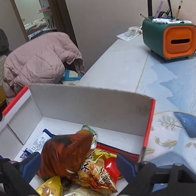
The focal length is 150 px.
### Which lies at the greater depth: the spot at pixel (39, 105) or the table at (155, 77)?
The table at (155, 77).

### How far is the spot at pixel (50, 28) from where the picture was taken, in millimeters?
2805 mm.

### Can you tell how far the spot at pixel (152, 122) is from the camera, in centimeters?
33.4 cm.

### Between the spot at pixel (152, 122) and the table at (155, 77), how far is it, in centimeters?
18.6 cm.

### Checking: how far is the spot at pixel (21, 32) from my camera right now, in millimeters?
1762 mm.

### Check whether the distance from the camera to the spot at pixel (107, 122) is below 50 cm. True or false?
True.

